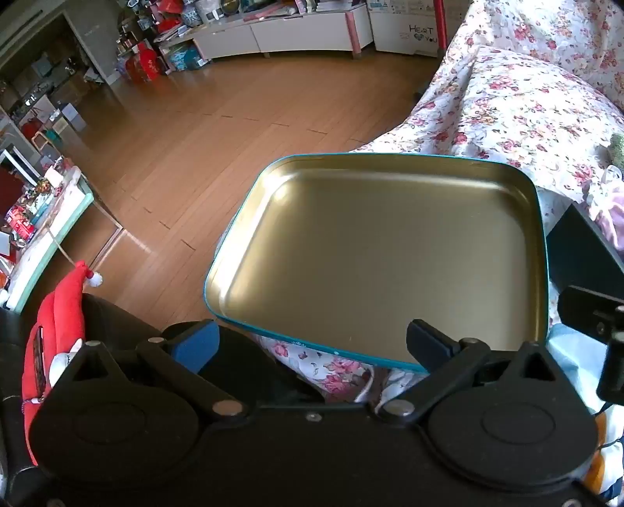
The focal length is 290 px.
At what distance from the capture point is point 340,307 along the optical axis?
24.5 centimetres

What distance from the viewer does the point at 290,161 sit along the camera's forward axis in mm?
333

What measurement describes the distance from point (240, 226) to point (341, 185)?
119 millimetres

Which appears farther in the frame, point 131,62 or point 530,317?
point 131,62

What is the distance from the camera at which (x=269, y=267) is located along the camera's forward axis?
11.60 inches

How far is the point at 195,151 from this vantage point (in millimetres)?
1162

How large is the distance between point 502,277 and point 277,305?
0.669 feet

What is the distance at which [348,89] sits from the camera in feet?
3.671

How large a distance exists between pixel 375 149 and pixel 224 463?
0.443 metres

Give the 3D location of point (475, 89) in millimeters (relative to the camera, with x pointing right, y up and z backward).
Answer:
(263, 270, -367)

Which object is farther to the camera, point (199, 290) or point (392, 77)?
point (392, 77)

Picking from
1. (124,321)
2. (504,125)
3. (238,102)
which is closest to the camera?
(504,125)

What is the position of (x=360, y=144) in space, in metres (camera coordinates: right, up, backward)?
(0.153, 0.364, -0.911)

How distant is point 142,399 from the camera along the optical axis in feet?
0.183

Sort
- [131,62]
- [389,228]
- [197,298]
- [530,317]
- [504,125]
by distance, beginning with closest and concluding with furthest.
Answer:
1. [530,317]
2. [389,228]
3. [504,125]
4. [197,298]
5. [131,62]

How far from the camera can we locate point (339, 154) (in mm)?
308

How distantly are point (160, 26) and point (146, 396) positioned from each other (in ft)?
10.403

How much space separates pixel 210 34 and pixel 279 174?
2077 mm

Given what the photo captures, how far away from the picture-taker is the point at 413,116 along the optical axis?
0.472 meters

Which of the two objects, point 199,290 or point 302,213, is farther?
point 199,290

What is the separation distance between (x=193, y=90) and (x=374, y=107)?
1.346 meters

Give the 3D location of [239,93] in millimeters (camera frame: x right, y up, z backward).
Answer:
(-406, 864, -1366)

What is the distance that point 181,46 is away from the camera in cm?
184.1
